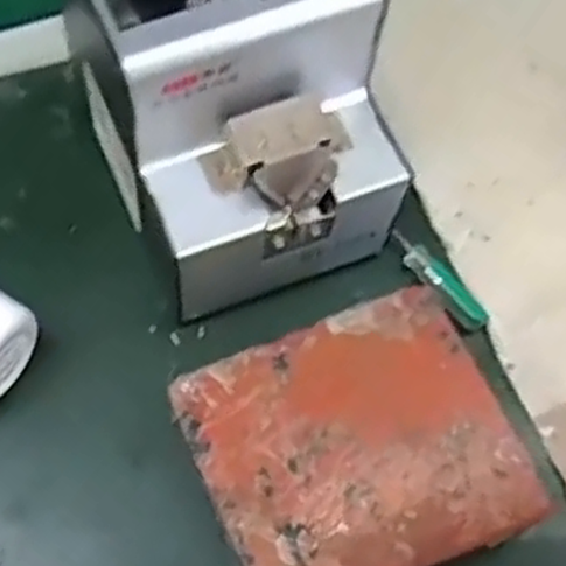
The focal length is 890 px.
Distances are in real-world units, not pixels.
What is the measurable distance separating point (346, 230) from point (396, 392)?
0.097 m

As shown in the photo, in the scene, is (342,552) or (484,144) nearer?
(342,552)

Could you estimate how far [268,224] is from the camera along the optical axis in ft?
1.428

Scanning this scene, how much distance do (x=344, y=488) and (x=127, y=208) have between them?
20.2 cm

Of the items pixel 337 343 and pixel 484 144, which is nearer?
pixel 337 343

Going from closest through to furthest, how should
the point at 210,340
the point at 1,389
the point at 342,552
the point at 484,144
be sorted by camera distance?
the point at 342,552 → the point at 1,389 → the point at 210,340 → the point at 484,144

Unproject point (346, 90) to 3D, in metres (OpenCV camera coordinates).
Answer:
(0.030, -0.095, 0.468)

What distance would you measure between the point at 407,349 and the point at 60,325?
0.187m

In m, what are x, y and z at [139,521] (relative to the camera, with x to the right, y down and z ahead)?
(-0.073, 0.122, 0.441)

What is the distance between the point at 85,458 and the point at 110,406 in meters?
0.031

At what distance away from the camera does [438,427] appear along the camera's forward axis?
0.439 m

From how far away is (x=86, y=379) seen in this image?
470 millimetres

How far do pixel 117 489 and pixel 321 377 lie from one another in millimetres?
120

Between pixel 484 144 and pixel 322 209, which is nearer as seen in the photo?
pixel 322 209

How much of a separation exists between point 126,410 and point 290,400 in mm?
93

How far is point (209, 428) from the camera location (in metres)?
0.427

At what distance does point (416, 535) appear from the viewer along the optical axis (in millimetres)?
409

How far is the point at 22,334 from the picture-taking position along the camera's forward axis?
453mm

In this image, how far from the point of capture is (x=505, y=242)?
0.534 metres

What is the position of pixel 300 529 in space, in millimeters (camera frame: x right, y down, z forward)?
(8, 115, 408)

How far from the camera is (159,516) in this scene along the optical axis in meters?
0.444

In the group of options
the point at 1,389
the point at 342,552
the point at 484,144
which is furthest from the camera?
the point at 484,144

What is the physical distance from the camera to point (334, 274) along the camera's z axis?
1.687 feet
